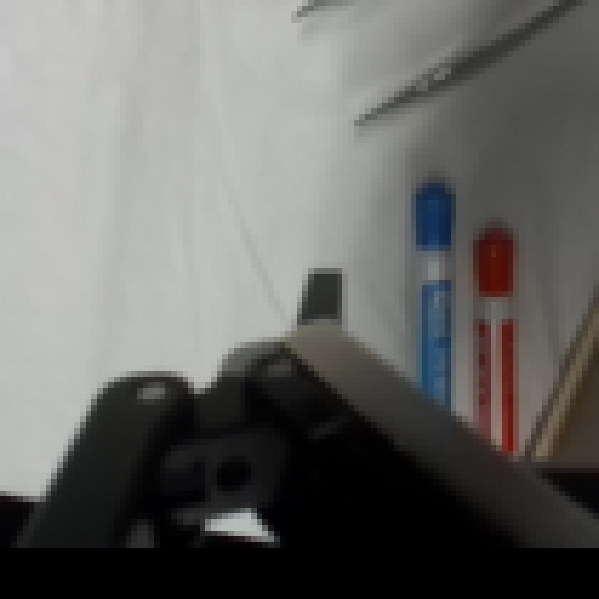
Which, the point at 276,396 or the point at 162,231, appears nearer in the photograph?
the point at 276,396

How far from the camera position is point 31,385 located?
1.235 feet

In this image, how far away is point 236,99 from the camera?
31.2 cm

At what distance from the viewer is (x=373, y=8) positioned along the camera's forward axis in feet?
0.943

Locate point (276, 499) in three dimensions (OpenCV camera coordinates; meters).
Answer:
(-0.003, 0.030, 0.112)

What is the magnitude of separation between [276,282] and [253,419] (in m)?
0.230

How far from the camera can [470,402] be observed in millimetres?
336

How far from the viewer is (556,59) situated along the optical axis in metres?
0.281

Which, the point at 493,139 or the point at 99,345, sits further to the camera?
the point at 99,345

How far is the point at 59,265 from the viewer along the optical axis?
1.158 ft

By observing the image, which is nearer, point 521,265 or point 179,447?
point 179,447

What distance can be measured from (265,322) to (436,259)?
0.090 metres

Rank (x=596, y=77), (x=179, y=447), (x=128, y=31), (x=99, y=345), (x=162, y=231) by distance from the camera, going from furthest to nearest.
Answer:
(x=99, y=345) → (x=162, y=231) → (x=128, y=31) → (x=596, y=77) → (x=179, y=447)

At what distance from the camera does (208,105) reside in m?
0.315

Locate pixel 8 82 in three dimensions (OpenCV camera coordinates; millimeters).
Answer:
(-133, -101, 327)

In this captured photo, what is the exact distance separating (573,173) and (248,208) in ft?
0.496

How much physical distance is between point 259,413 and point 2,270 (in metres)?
0.286

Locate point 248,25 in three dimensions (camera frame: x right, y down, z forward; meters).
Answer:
(-0.023, -0.122, 0.300)

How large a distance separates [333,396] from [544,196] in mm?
237

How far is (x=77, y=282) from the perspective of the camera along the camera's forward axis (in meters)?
0.354

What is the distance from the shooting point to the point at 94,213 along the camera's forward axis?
341mm

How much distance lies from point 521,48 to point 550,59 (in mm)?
14

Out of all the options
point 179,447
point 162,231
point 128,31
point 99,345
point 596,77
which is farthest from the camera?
point 99,345
